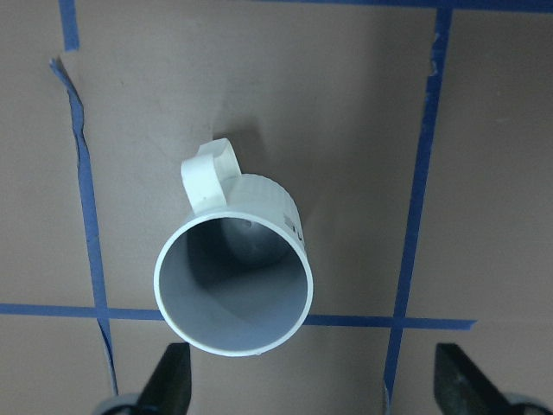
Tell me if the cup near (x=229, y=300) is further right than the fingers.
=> no
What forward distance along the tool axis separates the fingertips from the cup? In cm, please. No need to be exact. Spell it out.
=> eight centimetres
